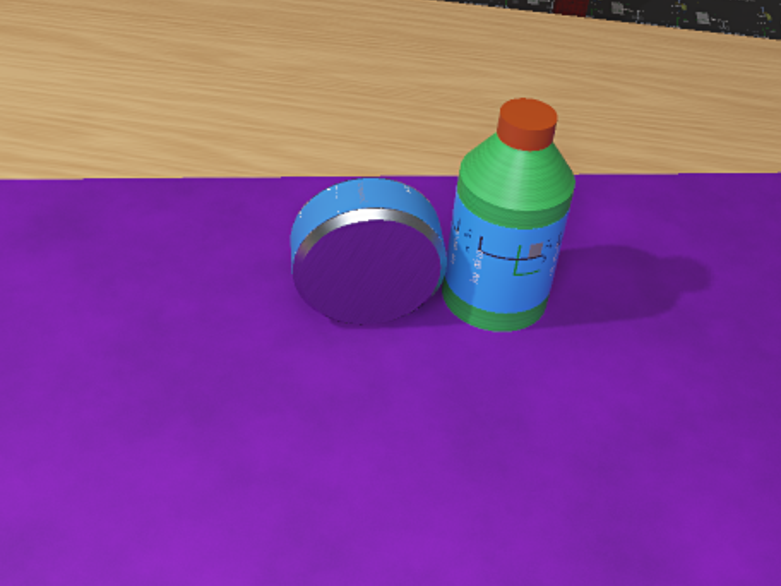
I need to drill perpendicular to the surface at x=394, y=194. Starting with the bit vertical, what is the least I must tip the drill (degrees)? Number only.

16

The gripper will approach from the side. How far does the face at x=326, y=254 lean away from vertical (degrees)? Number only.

0

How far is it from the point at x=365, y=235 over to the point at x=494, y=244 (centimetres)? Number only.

7.0

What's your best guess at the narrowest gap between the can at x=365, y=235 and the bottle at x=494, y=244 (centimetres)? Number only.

0.6

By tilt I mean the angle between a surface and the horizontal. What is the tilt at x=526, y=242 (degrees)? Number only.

90

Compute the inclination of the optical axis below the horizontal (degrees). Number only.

43

